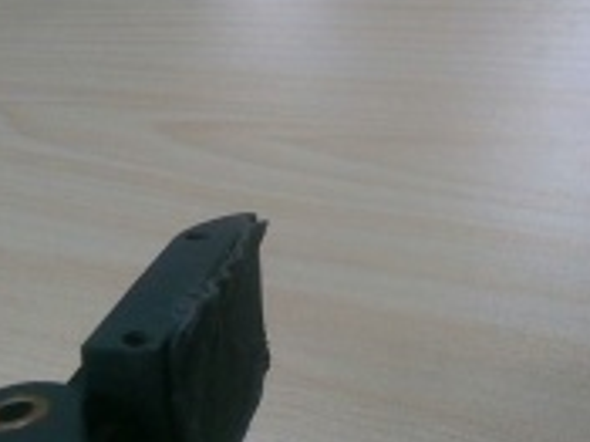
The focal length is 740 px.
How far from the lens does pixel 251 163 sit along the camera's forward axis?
0.771 ft

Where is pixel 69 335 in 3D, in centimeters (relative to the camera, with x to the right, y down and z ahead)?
(-5.7, 2.9, 19.9)

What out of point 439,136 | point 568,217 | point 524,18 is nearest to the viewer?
point 568,217

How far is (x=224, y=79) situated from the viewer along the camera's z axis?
282 millimetres

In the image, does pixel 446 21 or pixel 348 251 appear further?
pixel 446 21

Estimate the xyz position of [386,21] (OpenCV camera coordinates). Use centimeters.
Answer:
(3.7, -8.0, 29.2)

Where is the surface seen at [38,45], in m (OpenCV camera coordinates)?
(-0.110, -0.077, 0.338)

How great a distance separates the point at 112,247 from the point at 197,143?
5.1cm

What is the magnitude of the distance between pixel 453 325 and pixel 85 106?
177 mm

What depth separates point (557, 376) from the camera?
15.2 cm

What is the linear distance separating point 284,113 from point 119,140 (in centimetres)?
5.7

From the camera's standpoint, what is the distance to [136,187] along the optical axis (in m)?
0.238

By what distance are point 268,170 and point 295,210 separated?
23 mm

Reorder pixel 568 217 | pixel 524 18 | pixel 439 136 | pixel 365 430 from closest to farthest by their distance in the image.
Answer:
pixel 365 430 → pixel 568 217 → pixel 439 136 → pixel 524 18

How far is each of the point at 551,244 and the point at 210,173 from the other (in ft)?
0.354

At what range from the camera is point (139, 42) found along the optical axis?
0.321 meters

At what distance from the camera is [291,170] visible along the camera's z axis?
22.9 cm

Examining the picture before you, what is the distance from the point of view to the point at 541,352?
158 mm

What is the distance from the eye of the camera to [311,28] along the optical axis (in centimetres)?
30.1

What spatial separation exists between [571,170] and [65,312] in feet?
0.469

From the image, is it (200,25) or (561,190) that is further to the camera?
(200,25)

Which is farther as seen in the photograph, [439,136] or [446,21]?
[446,21]

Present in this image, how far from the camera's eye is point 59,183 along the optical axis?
24.8 cm
